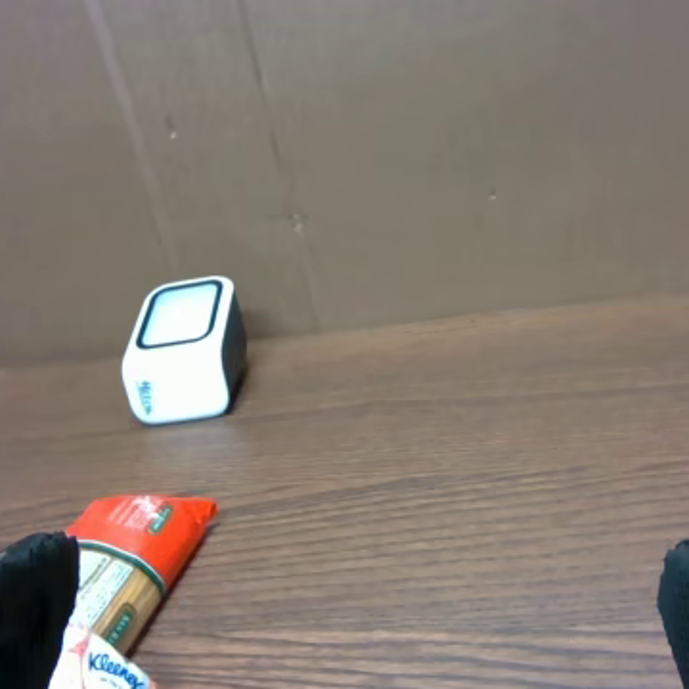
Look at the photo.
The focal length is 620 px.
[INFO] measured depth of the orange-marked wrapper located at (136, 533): 0.357 m
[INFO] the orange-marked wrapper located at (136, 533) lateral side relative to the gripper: left
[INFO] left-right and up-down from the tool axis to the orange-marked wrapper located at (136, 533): left 0.135 m / down 0.177 m
